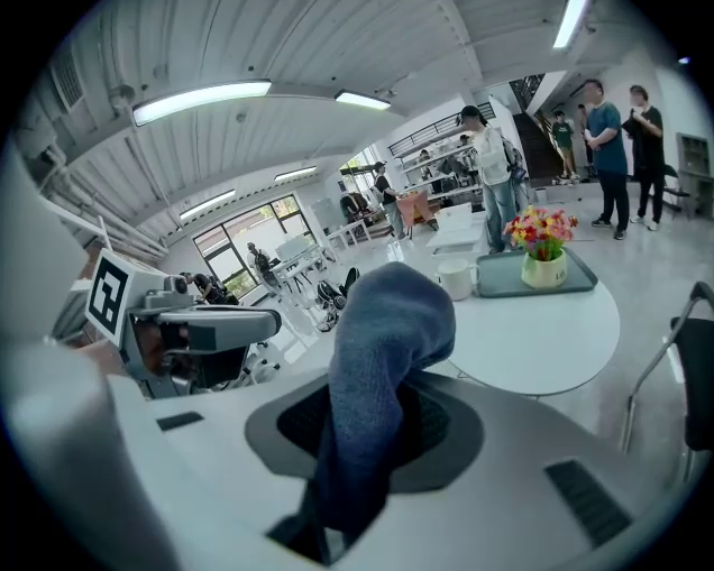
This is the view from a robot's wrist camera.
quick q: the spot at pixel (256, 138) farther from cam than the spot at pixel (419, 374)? yes
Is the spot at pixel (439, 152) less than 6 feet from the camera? no
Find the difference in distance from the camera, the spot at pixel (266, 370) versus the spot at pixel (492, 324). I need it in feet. 4.2 feet
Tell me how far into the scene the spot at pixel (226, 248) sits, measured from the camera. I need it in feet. 12.7 feet
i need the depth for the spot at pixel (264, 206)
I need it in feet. 14.4 feet
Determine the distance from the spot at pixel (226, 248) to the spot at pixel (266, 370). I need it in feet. 12.7 feet
